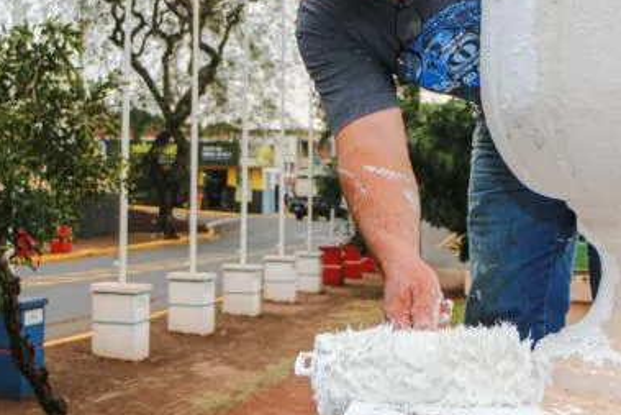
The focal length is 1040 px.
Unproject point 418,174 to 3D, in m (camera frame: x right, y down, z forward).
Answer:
(1.85, -0.58, 18.31)

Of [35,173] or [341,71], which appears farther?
[35,173]

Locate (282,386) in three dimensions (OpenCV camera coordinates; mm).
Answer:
(-288, 1773, 10521)

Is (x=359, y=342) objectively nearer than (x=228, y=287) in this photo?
Yes

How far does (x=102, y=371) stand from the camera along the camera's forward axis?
1081cm

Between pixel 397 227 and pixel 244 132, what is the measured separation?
49.5 ft

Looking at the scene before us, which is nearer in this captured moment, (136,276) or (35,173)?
(35,173)

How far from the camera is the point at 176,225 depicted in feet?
129

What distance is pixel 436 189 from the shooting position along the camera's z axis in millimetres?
19131

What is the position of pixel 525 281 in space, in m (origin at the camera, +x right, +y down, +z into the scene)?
(0.47, 0.16, 2.38)

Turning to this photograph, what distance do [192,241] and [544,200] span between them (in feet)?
41.0

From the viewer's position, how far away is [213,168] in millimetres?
61171

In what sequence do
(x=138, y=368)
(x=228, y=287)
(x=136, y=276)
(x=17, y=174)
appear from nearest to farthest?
(x=17, y=174) < (x=138, y=368) < (x=228, y=287) < (x=136, y=276)

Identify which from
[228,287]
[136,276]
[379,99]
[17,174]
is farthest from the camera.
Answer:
[136,276]

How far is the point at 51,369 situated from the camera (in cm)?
1061

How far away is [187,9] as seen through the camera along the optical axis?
31157 mm

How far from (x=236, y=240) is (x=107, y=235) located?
498cm

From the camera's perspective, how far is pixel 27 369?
734 centimetres

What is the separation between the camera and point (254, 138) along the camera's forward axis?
44204 mm

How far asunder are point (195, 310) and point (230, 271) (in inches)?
92.2

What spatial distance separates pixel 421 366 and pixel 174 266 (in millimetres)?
24638

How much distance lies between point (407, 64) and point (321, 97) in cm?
21

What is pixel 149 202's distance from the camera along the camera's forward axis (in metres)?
45.0
